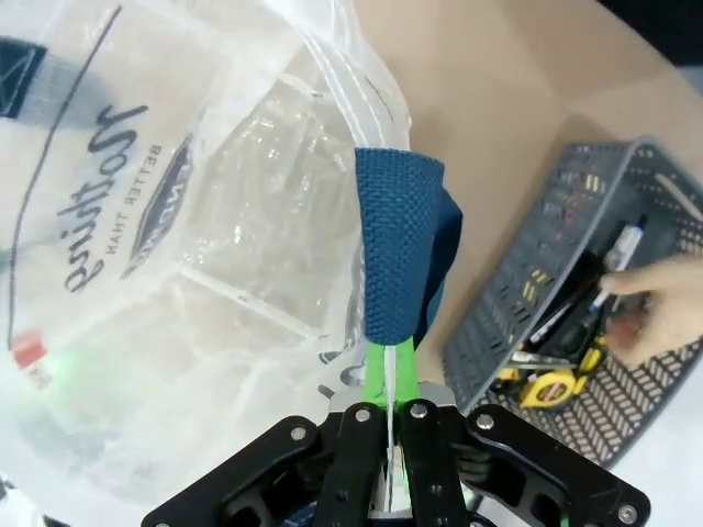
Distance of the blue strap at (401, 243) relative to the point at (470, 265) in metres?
0.310m
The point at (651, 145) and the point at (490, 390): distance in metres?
0.316m
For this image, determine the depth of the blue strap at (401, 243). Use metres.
0.111m
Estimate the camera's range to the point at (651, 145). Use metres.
0.247m
